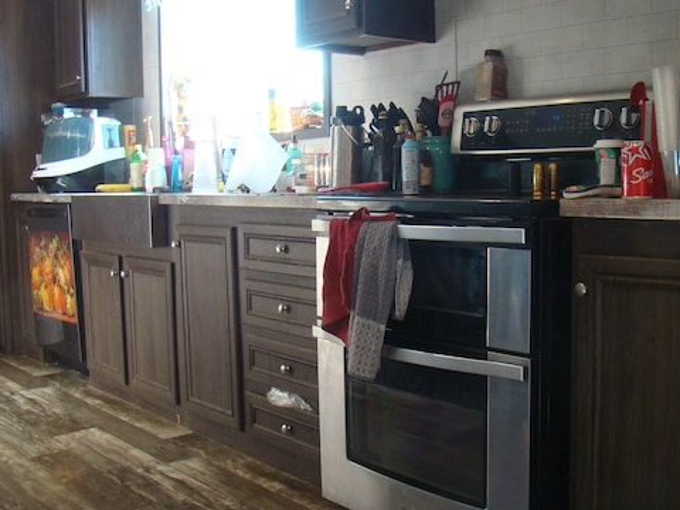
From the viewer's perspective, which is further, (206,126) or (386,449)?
(206,126)

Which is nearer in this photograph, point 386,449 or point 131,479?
point 386,449

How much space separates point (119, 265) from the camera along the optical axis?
358 cm

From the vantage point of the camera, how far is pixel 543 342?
186 centimetres

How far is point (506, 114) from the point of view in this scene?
252 centimetres

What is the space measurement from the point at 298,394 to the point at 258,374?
8.9 inches

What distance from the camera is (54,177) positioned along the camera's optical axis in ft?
14.8

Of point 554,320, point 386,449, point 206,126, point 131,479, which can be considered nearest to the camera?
point 554,320

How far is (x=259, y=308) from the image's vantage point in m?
2.76

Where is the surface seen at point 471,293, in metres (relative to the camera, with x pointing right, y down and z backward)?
(0.32, 0.09, -2.00)

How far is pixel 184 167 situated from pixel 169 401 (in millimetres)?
1247

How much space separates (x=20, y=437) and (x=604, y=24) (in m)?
2.56

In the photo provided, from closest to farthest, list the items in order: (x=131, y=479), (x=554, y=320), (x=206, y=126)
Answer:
(x=554, y=320), (x=131, y=479), (x=206, y=126)

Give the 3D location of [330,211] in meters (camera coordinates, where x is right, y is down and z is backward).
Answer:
(-0.03, -0.12, -2.35)

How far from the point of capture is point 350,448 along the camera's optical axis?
237cm

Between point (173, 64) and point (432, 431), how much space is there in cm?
293

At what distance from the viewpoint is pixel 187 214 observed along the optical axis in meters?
3.08

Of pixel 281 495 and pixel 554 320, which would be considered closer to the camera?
pixel 554 320

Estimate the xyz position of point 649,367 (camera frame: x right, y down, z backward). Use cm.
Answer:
(66, 24, -174)

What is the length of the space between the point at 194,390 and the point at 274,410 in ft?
1.69

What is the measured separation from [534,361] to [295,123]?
1931 mm

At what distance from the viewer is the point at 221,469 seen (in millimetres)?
2828

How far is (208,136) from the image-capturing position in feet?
13.2
